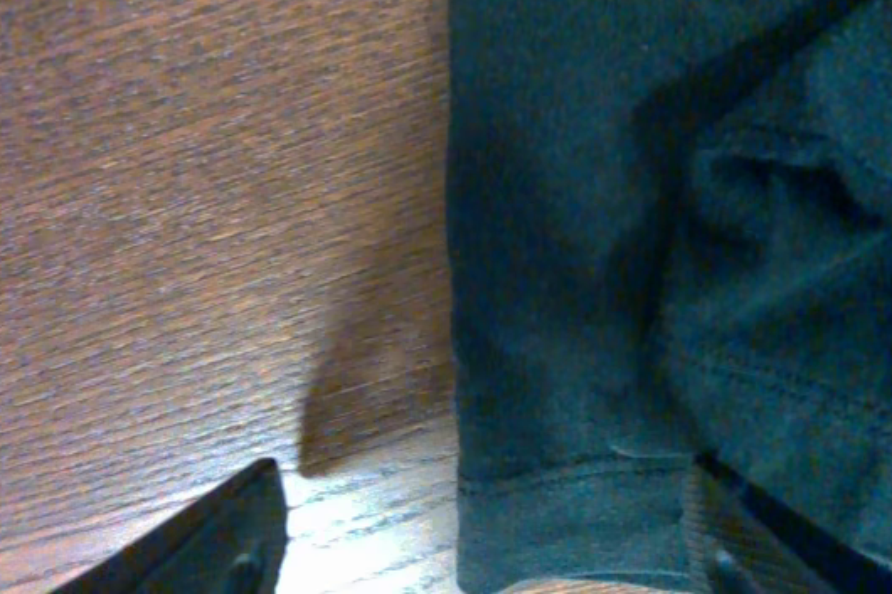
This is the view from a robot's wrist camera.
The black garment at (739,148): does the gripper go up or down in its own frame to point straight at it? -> Up.
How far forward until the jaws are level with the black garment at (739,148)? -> Roughly 13 mm.
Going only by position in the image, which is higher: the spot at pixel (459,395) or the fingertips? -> The spot at pixel (459,395).
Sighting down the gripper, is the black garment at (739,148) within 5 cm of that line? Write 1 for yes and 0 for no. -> 0
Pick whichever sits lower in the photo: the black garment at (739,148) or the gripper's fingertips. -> The gripper's fingertips.
